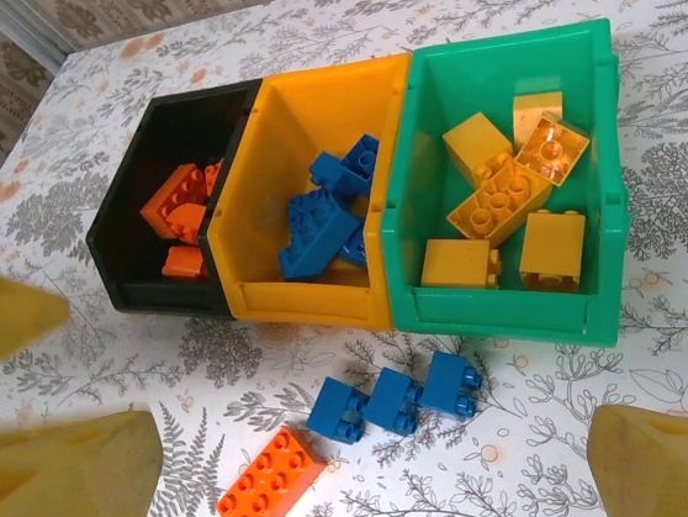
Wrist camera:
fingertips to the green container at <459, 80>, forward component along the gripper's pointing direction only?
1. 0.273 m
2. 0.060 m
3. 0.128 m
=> 1
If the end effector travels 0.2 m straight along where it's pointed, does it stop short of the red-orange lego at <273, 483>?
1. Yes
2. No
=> 2
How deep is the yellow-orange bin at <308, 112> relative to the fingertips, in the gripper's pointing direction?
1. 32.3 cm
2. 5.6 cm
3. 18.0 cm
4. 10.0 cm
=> 1
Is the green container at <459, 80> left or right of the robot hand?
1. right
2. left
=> 1
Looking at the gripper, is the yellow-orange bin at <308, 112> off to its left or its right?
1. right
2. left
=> 2
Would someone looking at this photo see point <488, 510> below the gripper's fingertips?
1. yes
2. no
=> 1
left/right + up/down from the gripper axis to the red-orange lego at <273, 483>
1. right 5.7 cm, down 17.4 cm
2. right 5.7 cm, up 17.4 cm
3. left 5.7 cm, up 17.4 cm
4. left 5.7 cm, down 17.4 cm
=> 4
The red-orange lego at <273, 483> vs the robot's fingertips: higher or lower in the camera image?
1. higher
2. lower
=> 2
